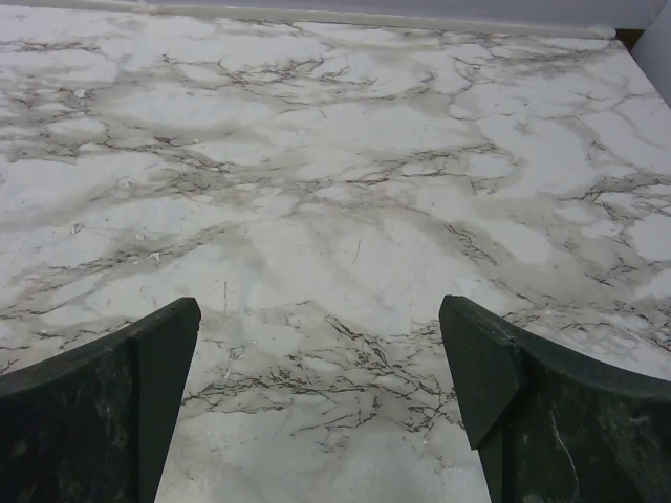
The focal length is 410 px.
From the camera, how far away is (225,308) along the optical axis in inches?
9.05

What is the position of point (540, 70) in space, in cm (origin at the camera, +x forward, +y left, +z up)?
(39.3, -19.5, 17.6)

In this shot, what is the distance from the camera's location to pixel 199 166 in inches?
11.61

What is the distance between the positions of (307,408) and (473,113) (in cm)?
27.5

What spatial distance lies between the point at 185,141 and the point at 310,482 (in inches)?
9.75

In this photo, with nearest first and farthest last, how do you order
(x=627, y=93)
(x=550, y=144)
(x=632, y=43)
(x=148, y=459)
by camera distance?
(x=148, y=459) < (x=550, y=144) < (x=627, y=93) < (x=632, y=43)

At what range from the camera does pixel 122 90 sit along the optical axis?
34.4cm

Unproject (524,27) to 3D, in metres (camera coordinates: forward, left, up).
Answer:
(0.445, -0.204, 0.246)

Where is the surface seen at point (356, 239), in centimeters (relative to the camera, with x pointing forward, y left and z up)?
(26.3, -1.2, 0.9)

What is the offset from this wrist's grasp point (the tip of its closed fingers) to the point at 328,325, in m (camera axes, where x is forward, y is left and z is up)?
(0.078, -0.002, -0.021)

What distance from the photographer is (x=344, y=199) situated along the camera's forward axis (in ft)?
0.927

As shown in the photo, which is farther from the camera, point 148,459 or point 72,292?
point 72,292

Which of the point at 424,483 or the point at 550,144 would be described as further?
the point at 550,144

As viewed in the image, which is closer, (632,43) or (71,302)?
(71,302)

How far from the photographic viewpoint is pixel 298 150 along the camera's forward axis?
12.19 inches

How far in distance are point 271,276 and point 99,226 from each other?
0.383 feet

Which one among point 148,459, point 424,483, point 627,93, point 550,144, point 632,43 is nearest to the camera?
point 148,459

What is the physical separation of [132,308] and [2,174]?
155 millimetres

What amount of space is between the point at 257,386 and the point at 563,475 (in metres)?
0.156

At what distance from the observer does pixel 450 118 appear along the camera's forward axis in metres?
0.341

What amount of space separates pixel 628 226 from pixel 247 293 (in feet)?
0.846

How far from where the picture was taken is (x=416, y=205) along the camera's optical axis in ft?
0.924

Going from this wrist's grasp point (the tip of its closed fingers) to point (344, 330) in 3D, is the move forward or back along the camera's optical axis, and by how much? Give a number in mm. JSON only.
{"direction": "forward", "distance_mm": 76}

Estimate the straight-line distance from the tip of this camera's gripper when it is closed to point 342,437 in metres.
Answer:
0.082

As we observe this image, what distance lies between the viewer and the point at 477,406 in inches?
4.50

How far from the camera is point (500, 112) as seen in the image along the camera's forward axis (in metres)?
0.350

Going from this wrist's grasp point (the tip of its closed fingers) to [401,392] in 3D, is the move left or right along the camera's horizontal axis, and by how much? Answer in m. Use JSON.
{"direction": "right", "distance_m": 0.039}
